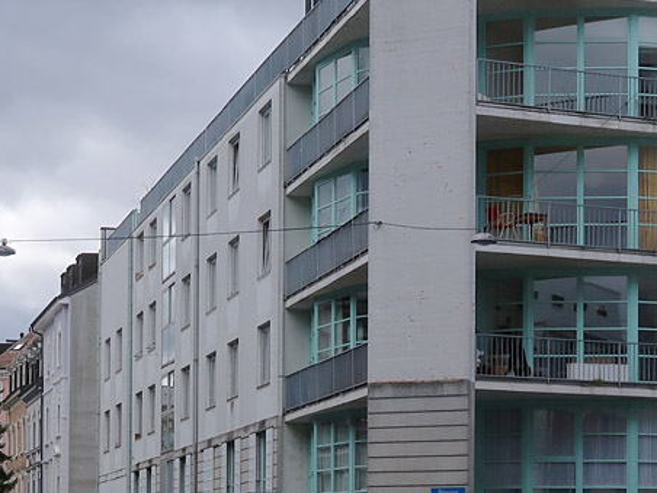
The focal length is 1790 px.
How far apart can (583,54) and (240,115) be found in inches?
575

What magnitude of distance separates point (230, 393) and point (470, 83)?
1566cm

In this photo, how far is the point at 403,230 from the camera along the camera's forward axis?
38980 mm

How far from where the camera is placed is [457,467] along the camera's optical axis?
37.8 metres

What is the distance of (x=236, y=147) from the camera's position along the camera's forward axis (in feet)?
173

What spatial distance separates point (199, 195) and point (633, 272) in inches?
794

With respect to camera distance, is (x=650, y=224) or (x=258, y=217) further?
(x=258, y=217)

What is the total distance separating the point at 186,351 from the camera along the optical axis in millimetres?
57005

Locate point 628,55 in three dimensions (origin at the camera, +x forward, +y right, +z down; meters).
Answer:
(40.04, 6.67, -4.22)

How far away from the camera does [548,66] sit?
40.1 meters

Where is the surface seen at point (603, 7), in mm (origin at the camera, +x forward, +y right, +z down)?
(39892, 6089, -5254)

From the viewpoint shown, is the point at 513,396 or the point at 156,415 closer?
the point at 513,396

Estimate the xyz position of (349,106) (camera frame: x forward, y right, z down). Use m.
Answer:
(41.96, 0.49, -3.24)

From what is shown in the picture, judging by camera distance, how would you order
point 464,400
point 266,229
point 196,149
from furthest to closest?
point 196,149 → point 266,229 → point 464,400

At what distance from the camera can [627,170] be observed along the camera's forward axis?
39.7m

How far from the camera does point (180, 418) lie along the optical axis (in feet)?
189

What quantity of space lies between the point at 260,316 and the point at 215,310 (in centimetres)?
536

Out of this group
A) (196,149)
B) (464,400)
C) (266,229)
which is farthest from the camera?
(196,149)

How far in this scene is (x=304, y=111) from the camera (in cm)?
4718

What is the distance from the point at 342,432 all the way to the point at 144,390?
23377mm

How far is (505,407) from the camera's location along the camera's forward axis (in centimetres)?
3928

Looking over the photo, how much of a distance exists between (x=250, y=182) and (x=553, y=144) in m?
12.7

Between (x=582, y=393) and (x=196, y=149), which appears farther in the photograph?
(x=196, y=149)
